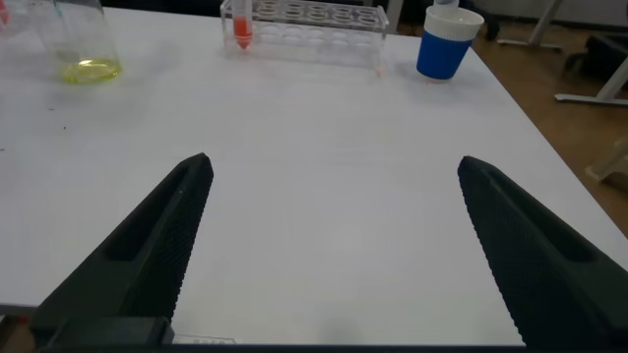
- Is the distance from the camera to the spot at pixel x=44, y=27 smaller than the distance from the camera to the spot at pixel x=297, y=63?
A. Yes B. No
- A
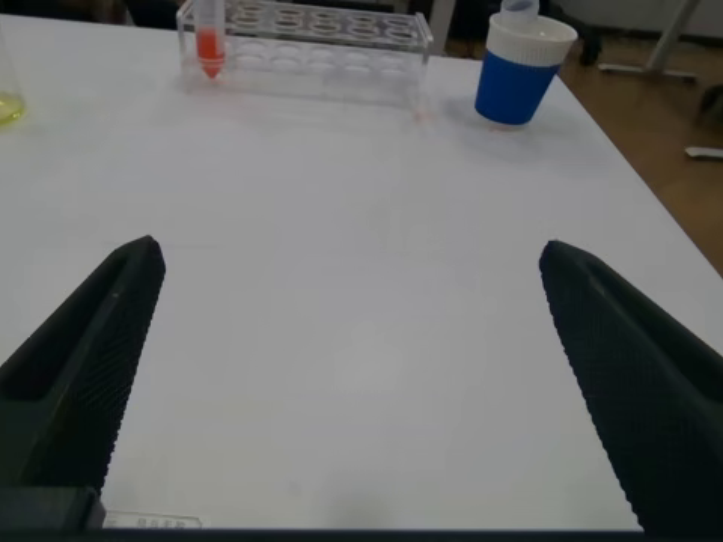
- Is the distance from the camera to the spot at pixel x=314, y=414 smaller than the distance from the camera to the spot at pixel x=668, y=142?
A. Yes B. No
- A
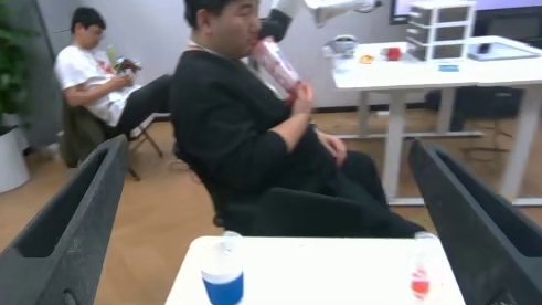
- Is the distance from the camera to the spot at pixel x=142, y=244 smaller than the distance from the camera to the spot at pixel x=364, y=183?
A. Yes B. No
- B
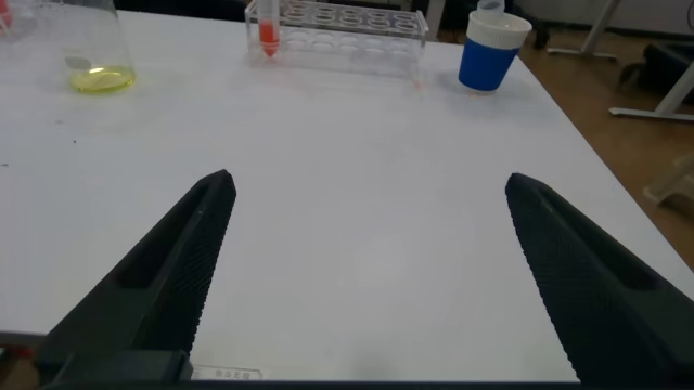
- Is the distance from the camera to the spot at pixel x=252, y=168 smaller than the distance from the camera to the spot at pixel x=228, y=313?
A. No B. Yes
- A
